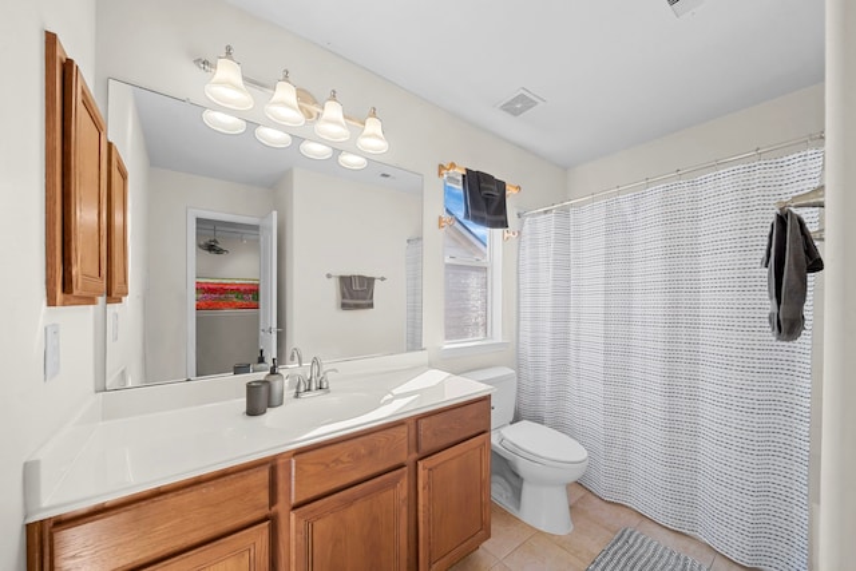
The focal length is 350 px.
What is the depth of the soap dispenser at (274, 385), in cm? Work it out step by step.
Edge pixels: (272, 357), (277, 407)
Physical size: about 18.9 cm
Size in the image = sqrt((277 - 272)^2 + (407 - 357)^2) = 50 px
Depth = focal length * physical size / size in the image = 350 * 18.9 / 50 = 132.3 cm
